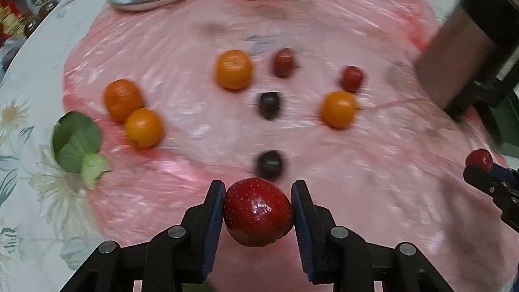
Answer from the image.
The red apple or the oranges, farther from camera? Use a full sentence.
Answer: Between the red apple and the oranges, the one lying at greater depth is the oranges.
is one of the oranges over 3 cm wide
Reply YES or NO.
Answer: YES
